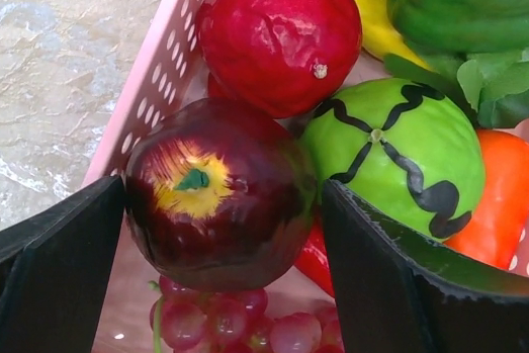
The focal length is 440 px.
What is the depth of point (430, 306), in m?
0.065
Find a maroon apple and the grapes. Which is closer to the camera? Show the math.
Maroon apple: at (214, 221), depth ≈ 12.9 cm
Grapes: at (234, 326), depth ≈ 18.1 cm
Compare the depths: 12.9 < 18.1
Closer to the camera: maroon apple
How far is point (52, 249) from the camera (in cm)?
9.2
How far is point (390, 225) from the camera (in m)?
0.101
